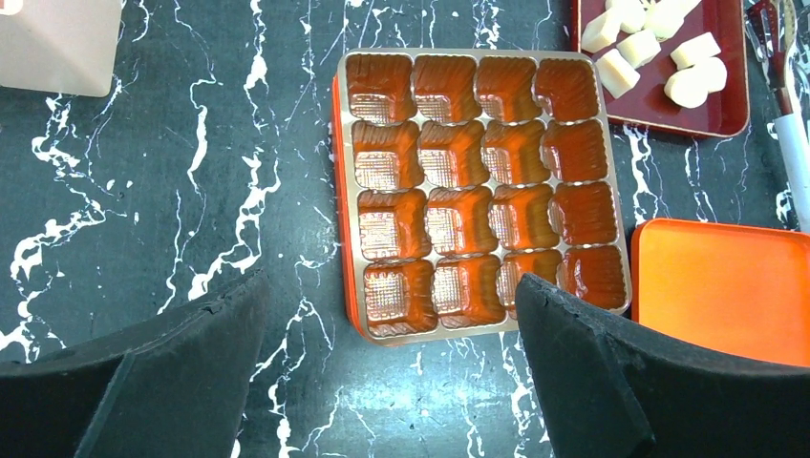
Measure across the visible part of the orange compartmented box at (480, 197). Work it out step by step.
Physical size ≈ 17.7 cm
Edges: (468, 49), (491, 331)
Size in pixels = √((491 - 468)² + (331 - 49)²) = 283 px
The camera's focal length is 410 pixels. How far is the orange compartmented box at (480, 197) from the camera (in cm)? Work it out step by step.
Distance = focal length · physical size / size in pixels = 410 · 17.7 / 283 = 25.6 cm
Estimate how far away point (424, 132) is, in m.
0.271
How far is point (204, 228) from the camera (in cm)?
28.3
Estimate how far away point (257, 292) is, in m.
0.137
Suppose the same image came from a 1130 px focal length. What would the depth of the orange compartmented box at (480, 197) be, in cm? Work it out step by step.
Distance = focal length · physical size / size in pixels = 1130 · 17.7 / 283 = 70.7 cm
